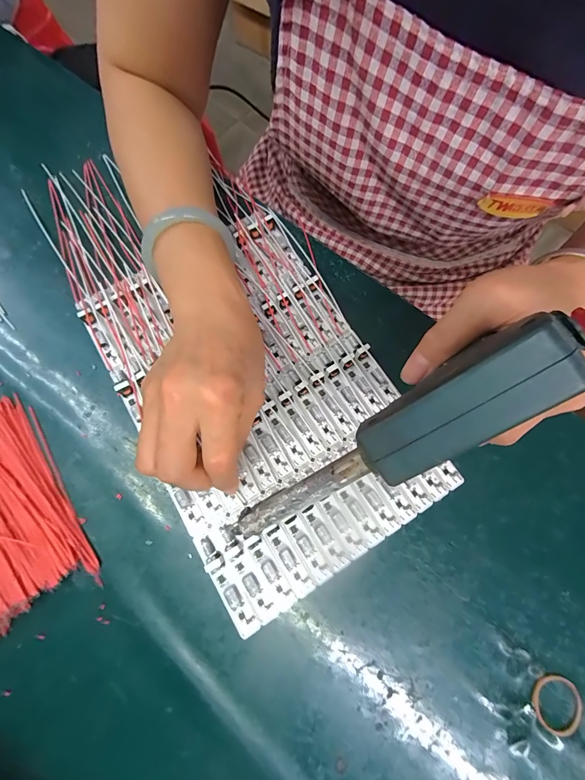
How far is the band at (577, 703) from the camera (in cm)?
21.3
